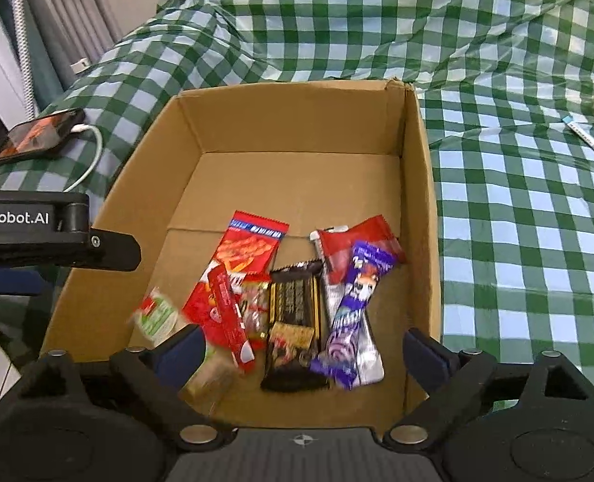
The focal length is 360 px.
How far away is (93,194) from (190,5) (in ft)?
1.42

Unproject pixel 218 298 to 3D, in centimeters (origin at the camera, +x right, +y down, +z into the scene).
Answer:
(-7.1, 5.2, 31.6)

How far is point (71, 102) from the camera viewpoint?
386 mm

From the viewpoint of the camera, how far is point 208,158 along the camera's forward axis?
45.3cm

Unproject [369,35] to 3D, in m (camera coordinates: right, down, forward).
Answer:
(0.125, -0.362, 0.545)

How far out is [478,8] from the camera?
446mm

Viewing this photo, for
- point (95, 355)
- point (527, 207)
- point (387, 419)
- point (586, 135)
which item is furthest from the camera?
point (586, 135)

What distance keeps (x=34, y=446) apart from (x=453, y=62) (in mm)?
651

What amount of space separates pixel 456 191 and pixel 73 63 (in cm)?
87.8

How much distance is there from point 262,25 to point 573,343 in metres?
0.68

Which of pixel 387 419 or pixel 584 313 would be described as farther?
pixel 584 313

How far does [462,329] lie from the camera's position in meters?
0.30

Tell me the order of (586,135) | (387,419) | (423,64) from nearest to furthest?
(387,419) < (586,135) < (423,64)

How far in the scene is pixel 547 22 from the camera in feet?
1.35

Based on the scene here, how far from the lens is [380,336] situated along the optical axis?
11.33 inches

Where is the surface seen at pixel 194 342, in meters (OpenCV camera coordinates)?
(-0.037, 0.037, 0.122)

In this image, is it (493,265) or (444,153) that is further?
(444,153)

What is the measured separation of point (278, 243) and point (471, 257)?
0.662 ft

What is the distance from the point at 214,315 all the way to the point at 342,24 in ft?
1.74

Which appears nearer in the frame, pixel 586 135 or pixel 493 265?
pixel 493 265

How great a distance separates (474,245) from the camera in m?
0.35

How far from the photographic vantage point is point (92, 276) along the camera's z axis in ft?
0.90

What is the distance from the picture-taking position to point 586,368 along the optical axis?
0.791 feet
